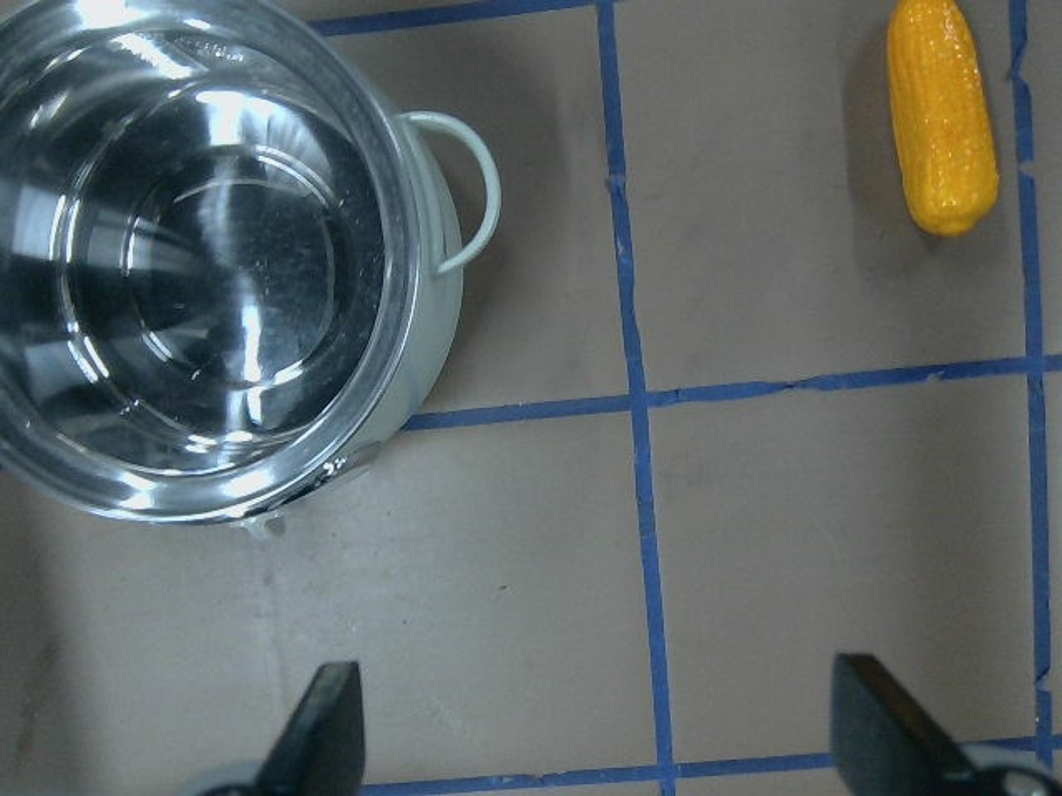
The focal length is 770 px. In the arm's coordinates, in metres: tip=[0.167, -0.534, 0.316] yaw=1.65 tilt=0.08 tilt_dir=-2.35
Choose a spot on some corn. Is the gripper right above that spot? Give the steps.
Corn: pixel (941, 128)
Spot straight below the gripper: (583, 475)
Gap right in the picture ≈ 0.194 m
Gap up in the picture ≈ 0.190 m
Picture right, in the arm's axes = (cos(yaw), sin(yaw)) = (cos(1.65), sin(1.65)) = (-0.079, 0.997)
Picture up, in the arm's axes = (-sin(yaw), cos(yaw)) = (-0.997, -0.079)
Move = gap right · picture right + gap up · picture up = 0.194 · (-0.079, 0.997) + 0.190 · (-0.997, -0.079) = (-0.205, 0.178) m
Target = tip + move = (0.167, -0.534) + (-0.205, 0.178) = (-0.038, -0.356) m
Distance to move = √((-0.205)² + 0.178²) = 0.271 m
Lined up (within 0.02 m)? 0.271 ≥ 0.02, so no
